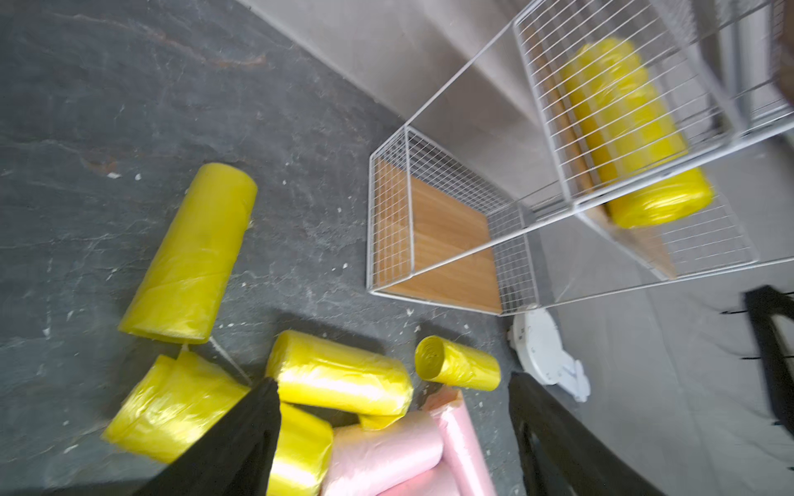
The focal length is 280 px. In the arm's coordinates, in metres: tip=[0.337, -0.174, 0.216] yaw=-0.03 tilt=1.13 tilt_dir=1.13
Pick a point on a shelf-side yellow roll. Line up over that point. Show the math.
Shelf-side yellow roll: pixel (632, 137)
Spot straight below the gripper: (240, 398)
Offset right in the image ≈ 0.129 m
Offset up in the image ≈ 0.137 m
Image right, in the arm's axes = (cos(yaw), sin(yaw)) = (cos(-0.03), sin(-0.03)) = (1.000, -0.030)
Image up, in the arm's axes = (-sin(yaw), cos(yaw)) = (0.030, 1.000)
Move = offset right * image right + offset up * image up = 0.129 * (1.000, -0.030) + 0.137 * (0.030, 1.000) = (0.133, 0.133) m
New position = tip + move = (0.337, -0.174) + (0.133, 0.133) = (0.470, -0.041) m
Distance to move = sqrt(0.133^2 + 0.133^2) = 0.188 m
Already lined up (within 0.02 m)? 0.188 >= 0.02, so no
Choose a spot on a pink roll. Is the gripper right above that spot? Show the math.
Pink roll: pixel (376, 459)
Spot straight below the gripper: (240, 398)
Offset right in the image ≈ 0.108 m
Offset up in the image ≈ -0.043 m
Image right, in the arm's axes = (cos(yaw), sin(yaw)) = (cos(-0.03), sin(-0.03)) = (1.000, -0.030)
Image up, in the arm's axes = (-sin(yaw), cos(yaw)) = (0.030, 1.000)
Move = offset right * image right + offset up * image up = 0.108 * (1.000, -0.030) + (-0.043) * (0.030, 1.000) = (0.107, -0.046) m
New position = tip + move = (0.337, -0.174) + (0.107, -0.046) = (0.444, -0.220) m
Distance to move = sqrt(0.107^2 + (-0.046)^2) = 0.116 m
Lined up (within 0.02 m)? 0.116 >= 0.02, so no
